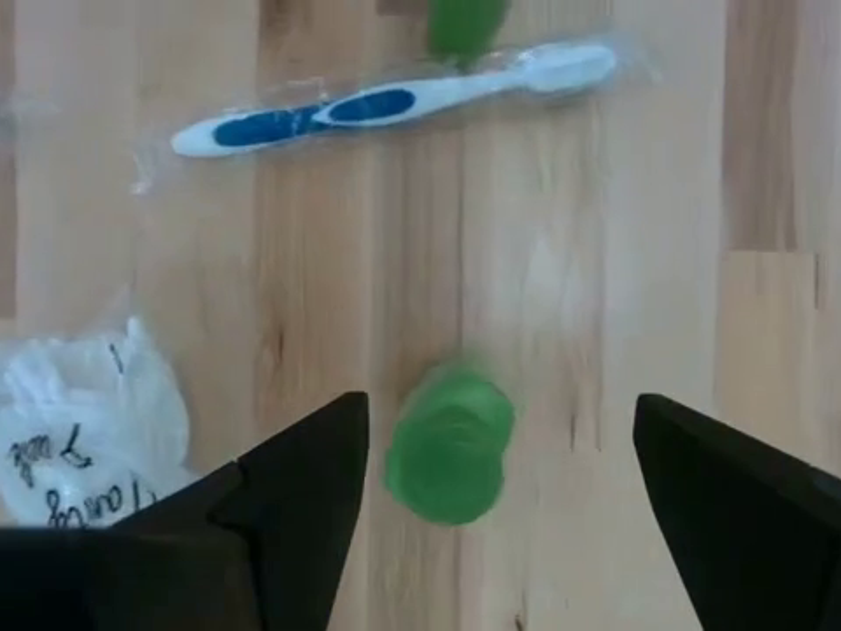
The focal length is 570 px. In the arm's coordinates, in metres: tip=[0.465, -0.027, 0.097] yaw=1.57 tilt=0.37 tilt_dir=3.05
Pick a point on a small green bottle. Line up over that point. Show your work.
Small green bottle: pixel (454, 426)
Spot straight below the gripper: (469, 370)
Gap right in the picture ≈ -0.009 m
Gap up in the picture ≈ -0.005 m
Picture right, in the arm's axes = (cos(yaw), sin(yaw)) = (cos(1.57), sin(1.57)) = (0.001, 1.000)
Picture up, in the arm's axes = (-sin(yaw), cos(yaw)) = (-1.000, 0.001)
Move = gap right * picture right + gap up * picture up = -0.009 * (0.001, 1.000) + (-0.005) * (-1.000, 0.001) = (0.005, -0.009) m
New position = tip + move = (0.465, -0.027) + (0.005, -0.009) = (0.470, -0.036) m
Length of the move = sqrt(0.005^2 + (-0.009)^2) = 0.010 m
Lined up before the move (within 0.02 m)? 0.010 < 0.02, so yes
